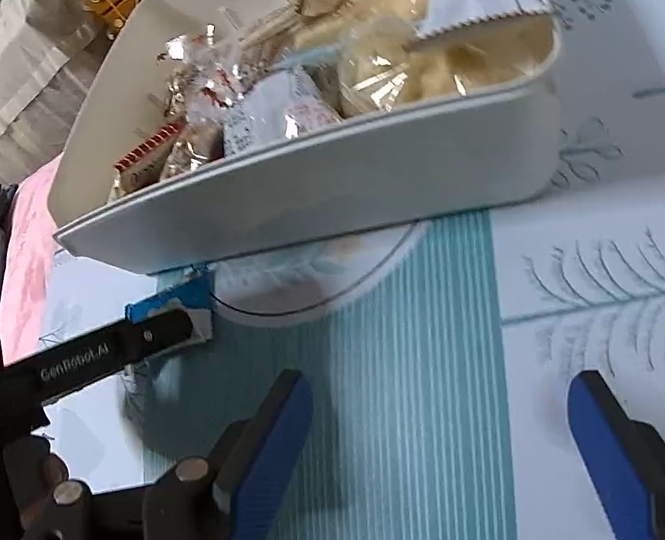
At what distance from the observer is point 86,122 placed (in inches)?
12.08

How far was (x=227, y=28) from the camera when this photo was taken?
1.260 feet

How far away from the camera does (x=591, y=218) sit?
7.37 inches

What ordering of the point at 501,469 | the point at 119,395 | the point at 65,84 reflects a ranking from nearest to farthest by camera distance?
the point at 501,469, the point at 119,395, the point at 65,84

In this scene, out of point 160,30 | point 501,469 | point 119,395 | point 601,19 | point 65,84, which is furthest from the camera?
point 65,84

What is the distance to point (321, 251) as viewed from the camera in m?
0.255

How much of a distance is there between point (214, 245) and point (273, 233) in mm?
41

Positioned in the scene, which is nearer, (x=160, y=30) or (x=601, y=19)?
(x=601, y=19)

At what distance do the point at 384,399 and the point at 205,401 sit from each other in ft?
0.375

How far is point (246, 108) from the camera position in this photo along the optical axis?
0.214m

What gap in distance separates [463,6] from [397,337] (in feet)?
0.485

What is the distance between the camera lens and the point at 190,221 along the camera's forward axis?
0.230 metres

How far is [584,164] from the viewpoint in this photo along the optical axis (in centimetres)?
19.7

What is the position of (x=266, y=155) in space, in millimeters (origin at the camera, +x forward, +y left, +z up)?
(174, 27, 43)

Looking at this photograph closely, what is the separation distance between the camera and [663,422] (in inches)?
5.66

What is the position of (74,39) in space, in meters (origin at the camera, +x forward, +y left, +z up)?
(1.215, 0.901, 0.722)

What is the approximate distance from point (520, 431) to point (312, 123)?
163 millimetres

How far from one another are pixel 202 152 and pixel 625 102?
0.733 ft

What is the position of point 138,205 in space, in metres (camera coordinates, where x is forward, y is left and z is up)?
(0.214, 0.098, 0.030)

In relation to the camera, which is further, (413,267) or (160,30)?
(160,30)

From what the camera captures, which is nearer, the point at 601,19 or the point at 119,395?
the point at 601,19

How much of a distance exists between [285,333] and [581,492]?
166mm

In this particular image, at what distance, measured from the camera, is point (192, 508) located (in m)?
0.076
